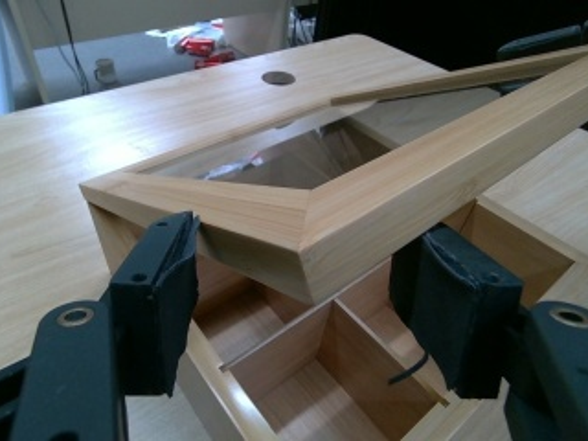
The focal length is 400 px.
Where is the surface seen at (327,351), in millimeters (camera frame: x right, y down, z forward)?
(20, 78, 239)

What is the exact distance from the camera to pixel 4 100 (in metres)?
1.466

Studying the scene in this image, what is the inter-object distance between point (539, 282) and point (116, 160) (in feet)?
1.257

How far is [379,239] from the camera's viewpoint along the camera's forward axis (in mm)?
89

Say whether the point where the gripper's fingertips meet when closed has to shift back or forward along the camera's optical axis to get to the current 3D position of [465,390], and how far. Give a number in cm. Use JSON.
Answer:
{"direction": "back", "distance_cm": 3.7}

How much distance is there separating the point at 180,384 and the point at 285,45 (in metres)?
2.122

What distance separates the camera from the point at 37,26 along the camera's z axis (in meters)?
1.346

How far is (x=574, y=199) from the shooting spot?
1.395 feet

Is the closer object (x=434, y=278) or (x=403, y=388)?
(x=434, y=278)

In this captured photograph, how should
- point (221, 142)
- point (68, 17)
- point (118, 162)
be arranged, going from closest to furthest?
point (221, 142) → point (118, 162) → point (68, 17)

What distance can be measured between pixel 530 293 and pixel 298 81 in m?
0.416

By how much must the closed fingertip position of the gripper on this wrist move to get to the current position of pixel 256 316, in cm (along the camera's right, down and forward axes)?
(-2.7, 6.0, 16.4)

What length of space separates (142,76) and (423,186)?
7.339 ft

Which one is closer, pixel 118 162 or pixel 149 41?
pixel 118 162

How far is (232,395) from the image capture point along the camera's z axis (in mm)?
160

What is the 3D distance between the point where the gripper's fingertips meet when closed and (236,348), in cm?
16.8

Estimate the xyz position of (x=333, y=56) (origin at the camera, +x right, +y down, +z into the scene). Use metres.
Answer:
(0.063, -0.269, 0.659)

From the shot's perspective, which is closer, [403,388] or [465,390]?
[465,390]

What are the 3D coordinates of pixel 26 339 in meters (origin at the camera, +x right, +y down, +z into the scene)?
(-0.180, 0.080, 0.253)

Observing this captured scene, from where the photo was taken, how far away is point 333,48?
0.681 meters

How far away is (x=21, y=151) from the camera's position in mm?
400

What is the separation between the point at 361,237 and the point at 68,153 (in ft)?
1.365

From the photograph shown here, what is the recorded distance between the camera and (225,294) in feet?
0.914

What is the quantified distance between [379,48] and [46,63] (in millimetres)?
1735

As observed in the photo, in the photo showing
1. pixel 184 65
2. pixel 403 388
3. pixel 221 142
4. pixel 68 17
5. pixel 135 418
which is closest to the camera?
pixel 403 388

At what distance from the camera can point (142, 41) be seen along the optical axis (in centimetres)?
238.3

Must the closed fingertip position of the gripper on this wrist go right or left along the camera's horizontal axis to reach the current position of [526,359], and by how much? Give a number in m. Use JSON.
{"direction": "right", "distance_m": 0.037}
